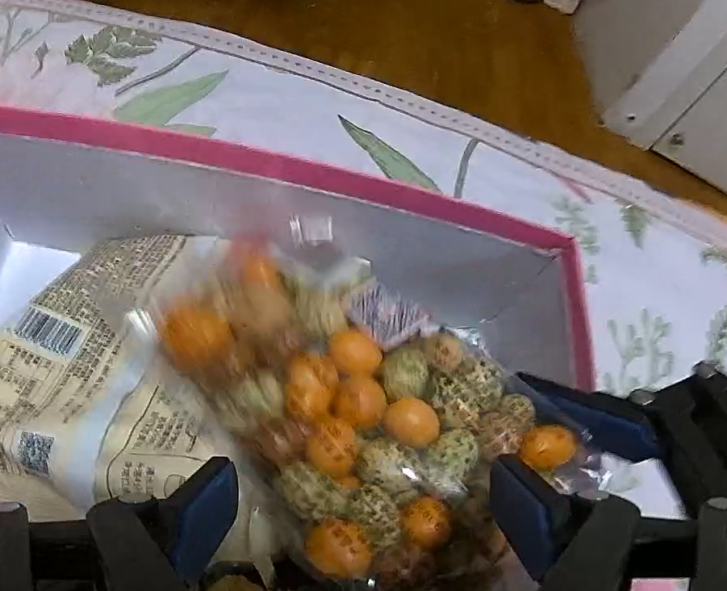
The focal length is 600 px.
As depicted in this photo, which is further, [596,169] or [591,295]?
[596,169]

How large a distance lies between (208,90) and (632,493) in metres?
0.39

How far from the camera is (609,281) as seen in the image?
41.3cm

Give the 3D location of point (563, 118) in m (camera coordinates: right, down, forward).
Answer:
(0.451, -0.404, 1.275)

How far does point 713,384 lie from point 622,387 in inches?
8.37

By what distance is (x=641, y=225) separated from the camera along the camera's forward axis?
461mm

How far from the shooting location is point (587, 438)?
18.0 centimetres

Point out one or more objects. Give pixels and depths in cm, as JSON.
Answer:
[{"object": "pink box", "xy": [270, 157], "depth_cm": 24.0}, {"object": "cream packet", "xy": [60, 379], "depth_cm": 19.6}]

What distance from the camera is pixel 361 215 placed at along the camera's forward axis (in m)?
0.27

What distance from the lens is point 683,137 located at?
1262mm

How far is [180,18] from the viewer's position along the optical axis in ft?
3.42

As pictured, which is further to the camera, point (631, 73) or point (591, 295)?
point (631, 73)

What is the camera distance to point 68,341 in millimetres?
209

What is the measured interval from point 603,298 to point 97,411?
1.117 feet

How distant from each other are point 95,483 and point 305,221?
5.89 inches

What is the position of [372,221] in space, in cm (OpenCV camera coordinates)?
(0.4, -3.3, 26.8)

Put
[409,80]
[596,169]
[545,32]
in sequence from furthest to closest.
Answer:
[545,32] > [409,80] > [596,169]

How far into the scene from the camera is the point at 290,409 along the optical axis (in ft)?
0.51
